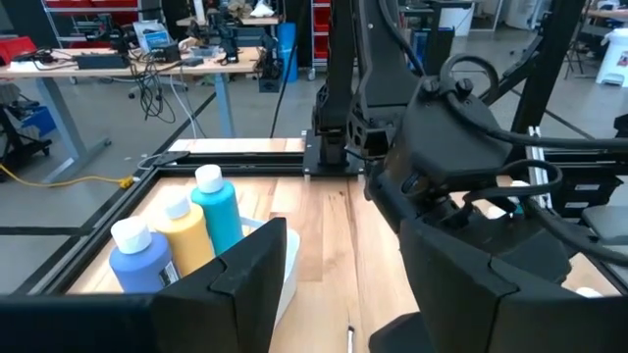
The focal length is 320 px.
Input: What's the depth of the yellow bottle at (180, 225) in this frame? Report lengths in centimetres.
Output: approximately 30.1 centimetres
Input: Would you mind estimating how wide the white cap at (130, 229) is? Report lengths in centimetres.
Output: approximately 2.8 centimetres
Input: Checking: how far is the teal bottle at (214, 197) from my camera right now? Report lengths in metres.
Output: approximately 0.348 metres
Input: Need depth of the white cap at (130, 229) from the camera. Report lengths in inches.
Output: approximately 10.6 inches
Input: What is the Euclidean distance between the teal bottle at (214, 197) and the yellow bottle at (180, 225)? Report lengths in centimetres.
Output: approximately 5.5 centimetres
